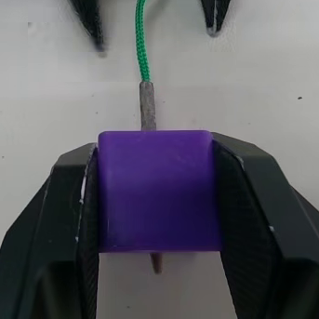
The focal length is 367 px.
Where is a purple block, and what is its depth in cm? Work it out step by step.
Pixel: (160, 191)
Edges: (157, 131), (160, 252)
Size in pixels = sqrt((160 - 157)^2 + (252 - 131)^2) = 121 px
Actual size ≈ 2.7 cm
Distance from the camera = focal length * actual size / size in pixels = 367 * 2.7 / 121 = 8.2 cm
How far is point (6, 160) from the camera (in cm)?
11.6
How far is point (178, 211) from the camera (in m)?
0.081
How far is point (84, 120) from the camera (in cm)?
11.9
